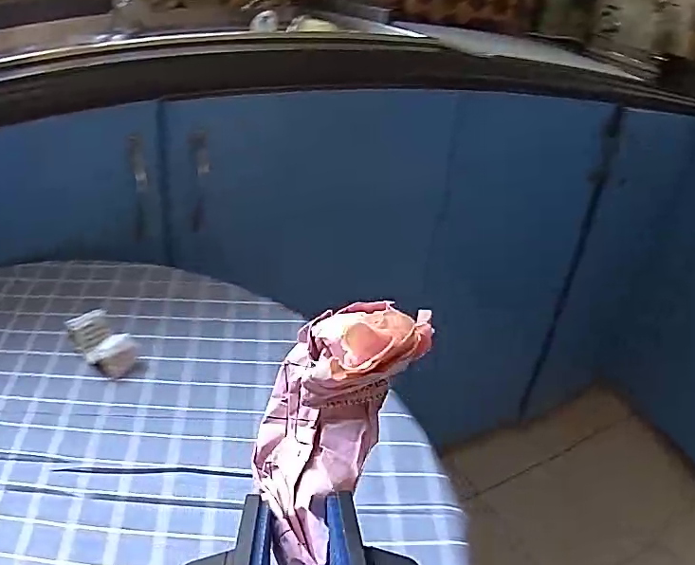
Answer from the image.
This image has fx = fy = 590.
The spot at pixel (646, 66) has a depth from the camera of 48.3 inches.
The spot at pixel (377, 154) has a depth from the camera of 27.5 inches.
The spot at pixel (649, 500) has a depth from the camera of 44.2 inches.
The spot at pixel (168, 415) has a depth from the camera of 14.7 inches.
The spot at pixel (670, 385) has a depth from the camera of 49.2 inches.
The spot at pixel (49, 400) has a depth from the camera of 14.5 inches.
